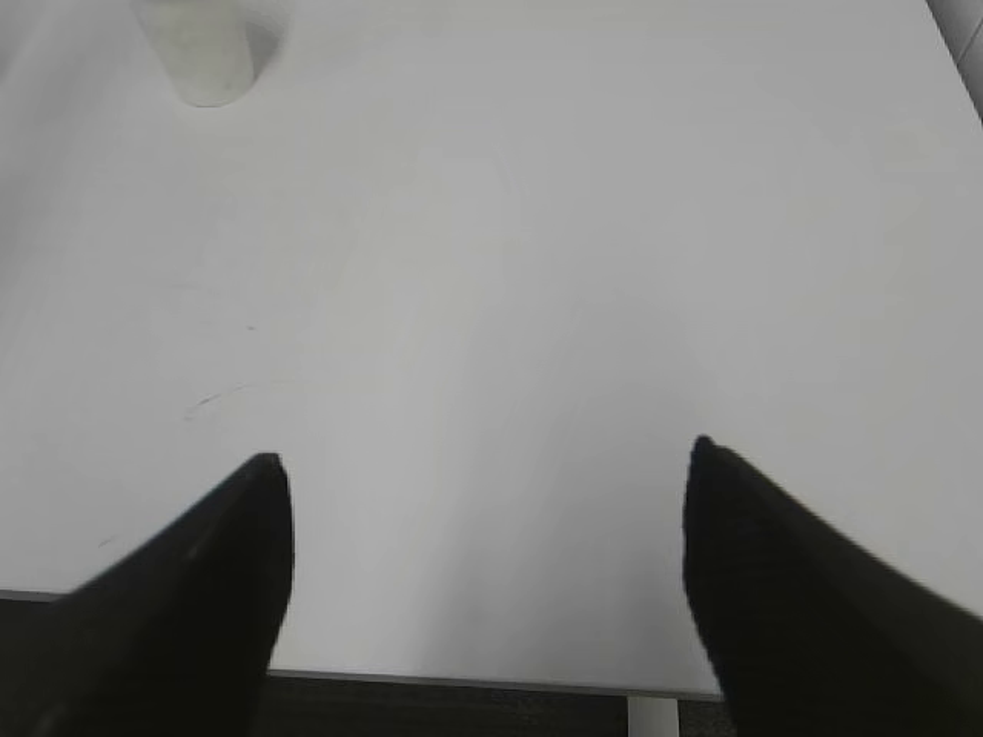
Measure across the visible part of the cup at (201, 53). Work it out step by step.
Actual size ≈ 5.9 cm
Edges: (155, 53), (252, 53)
Apparent size = 252 - 155 = 97 px
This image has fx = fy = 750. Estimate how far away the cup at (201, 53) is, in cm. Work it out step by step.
Distance = focal length * actual size / apparent size = 750 * 5.9 / 97 = 45.6 cm
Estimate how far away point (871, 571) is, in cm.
8.3
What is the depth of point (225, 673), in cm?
9.3
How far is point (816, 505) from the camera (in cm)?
34.6
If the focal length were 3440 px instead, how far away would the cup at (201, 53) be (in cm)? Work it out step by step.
Distance = focal length * actual size / apparent size = 3440 * 5.9 / 97 = 209.2 cm
